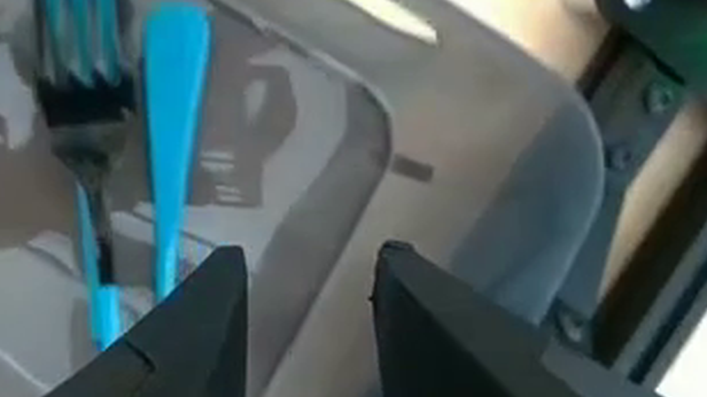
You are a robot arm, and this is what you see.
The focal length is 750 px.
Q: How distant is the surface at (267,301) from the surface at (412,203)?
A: Close to 2.1 in.
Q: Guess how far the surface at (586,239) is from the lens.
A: Looks like 9.0 in.
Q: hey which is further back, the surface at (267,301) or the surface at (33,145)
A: Probably the surface at (267,301).
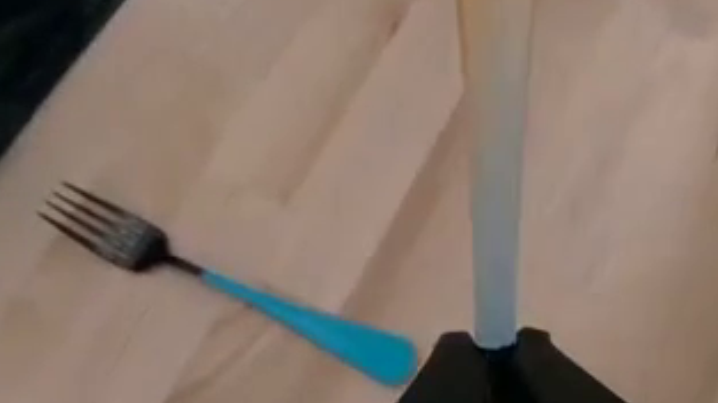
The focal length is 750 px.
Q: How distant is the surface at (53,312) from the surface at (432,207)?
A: Close to 6.5 in.
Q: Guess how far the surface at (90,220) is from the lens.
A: Looks like 13.2 in.
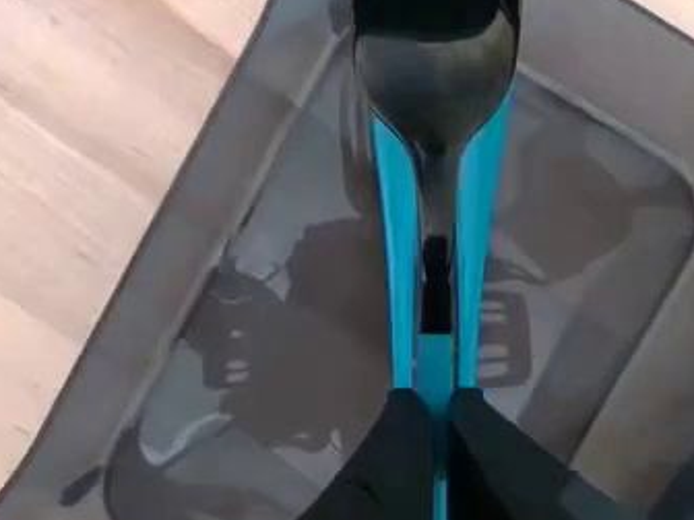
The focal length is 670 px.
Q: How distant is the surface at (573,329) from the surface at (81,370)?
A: Close to 5.7 in.
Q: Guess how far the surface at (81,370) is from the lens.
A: Looks like 7.6 in.
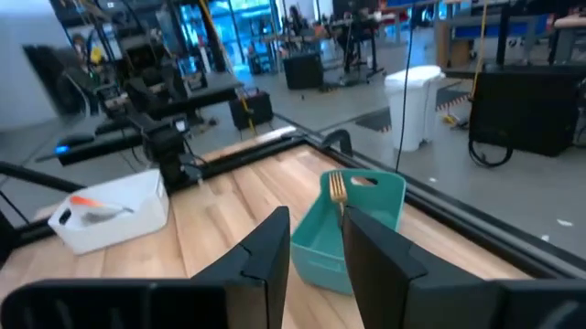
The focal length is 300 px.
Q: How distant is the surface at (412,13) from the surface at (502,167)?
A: Close to 152.1 in.
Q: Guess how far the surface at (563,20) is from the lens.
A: Looks like 75.5 in.
